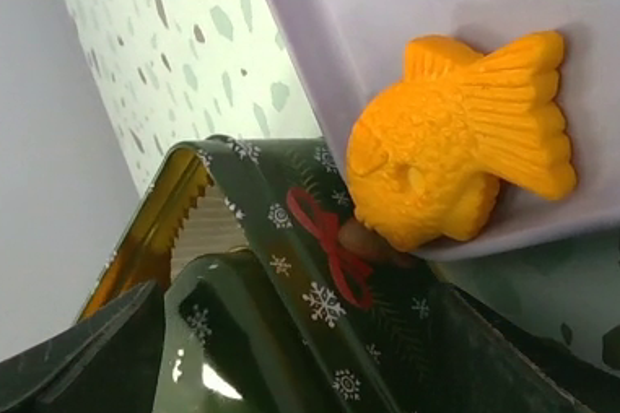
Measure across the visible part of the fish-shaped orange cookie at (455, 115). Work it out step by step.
Physical size ≈ 4.0 cm
Endpoints: (449, 37), (466, 240)
Size in the image = √((466 - 449)² + (240 - 37)²) = 204 px
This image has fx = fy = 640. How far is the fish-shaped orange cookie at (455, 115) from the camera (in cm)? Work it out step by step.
Distance = focal length · physical size / size in the image = 640 · 4.0 / 204 = 12.5 cm
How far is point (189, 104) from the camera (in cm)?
32.7
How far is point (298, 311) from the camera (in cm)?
13.4
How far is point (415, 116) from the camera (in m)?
0.126
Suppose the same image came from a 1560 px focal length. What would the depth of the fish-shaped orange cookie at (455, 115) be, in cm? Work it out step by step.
Distance = focal length · physical size / size in the image = 1560 · 4.0 / 204 = 30.6 cm
